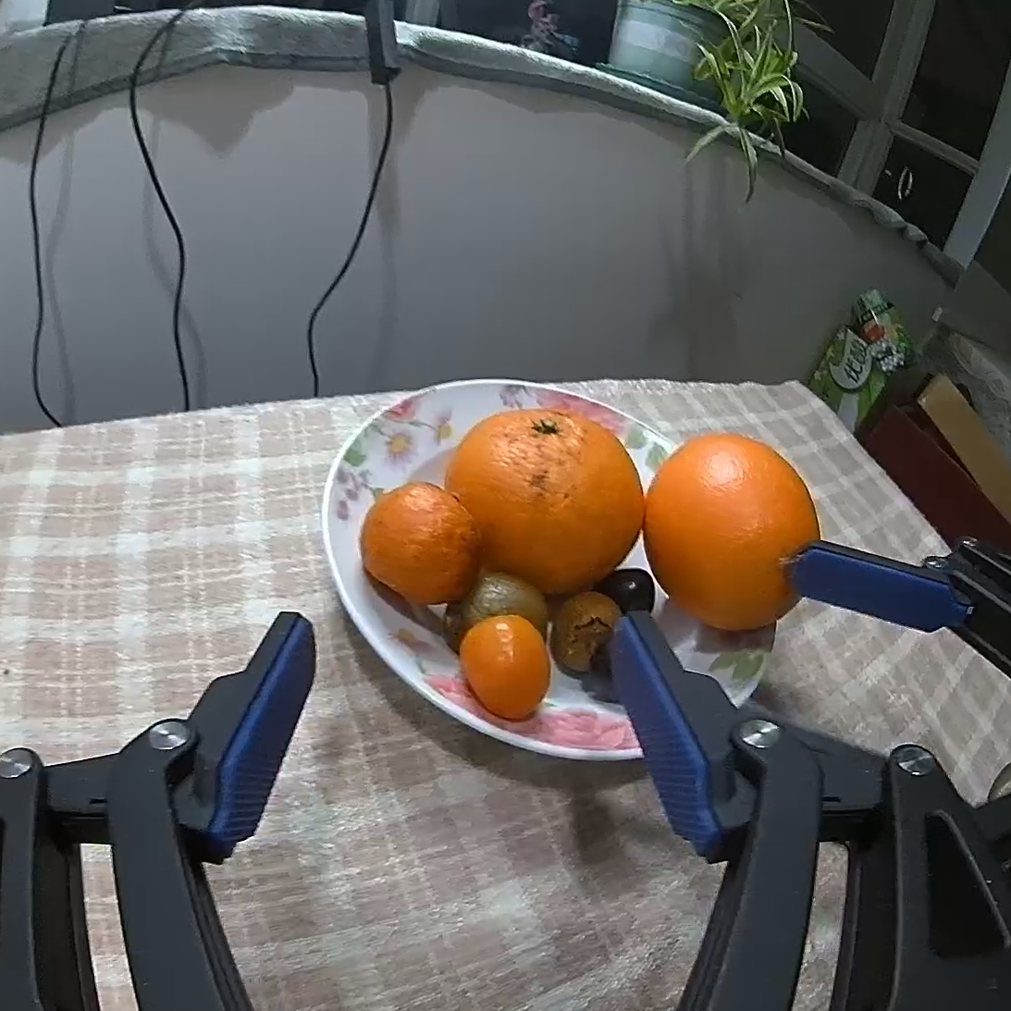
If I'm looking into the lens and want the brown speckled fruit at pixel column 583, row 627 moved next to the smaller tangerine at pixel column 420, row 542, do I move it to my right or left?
right
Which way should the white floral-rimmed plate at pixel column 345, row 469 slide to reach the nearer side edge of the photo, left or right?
left
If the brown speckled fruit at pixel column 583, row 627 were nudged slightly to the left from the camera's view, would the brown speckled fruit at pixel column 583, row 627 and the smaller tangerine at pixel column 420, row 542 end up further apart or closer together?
closer together
